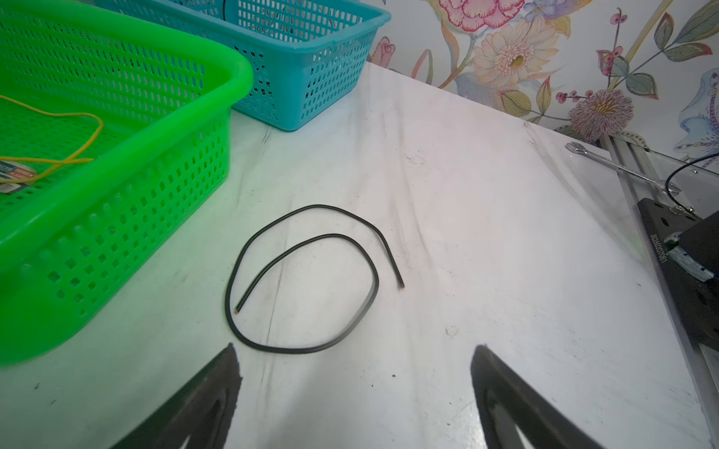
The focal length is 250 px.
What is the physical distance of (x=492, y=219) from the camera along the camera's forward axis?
0.28 metres

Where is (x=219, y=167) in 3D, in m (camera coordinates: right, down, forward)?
(-0.120, -0.043, 0.221)

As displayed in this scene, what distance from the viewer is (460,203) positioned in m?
0.29

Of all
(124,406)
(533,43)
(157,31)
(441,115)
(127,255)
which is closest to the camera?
(124,406)

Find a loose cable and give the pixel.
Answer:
[325, 205]

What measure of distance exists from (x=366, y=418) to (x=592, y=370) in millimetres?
174

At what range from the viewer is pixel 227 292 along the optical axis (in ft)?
0.58

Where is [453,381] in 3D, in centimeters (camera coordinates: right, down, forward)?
(6.4, 10.1, 16.7)

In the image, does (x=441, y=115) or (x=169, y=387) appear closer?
(x=169, y=387)

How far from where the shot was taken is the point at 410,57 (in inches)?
22.74

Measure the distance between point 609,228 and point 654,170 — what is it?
9.34 inches

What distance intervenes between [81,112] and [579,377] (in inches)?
20.24

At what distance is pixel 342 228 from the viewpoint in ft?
0.77

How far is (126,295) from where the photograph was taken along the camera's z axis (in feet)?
0.55

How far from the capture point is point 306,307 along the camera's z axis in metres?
0.18

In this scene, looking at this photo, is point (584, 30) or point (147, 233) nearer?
point (147, 233)

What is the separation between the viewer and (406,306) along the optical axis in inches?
7.69

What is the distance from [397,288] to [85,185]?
18.9 centimetres
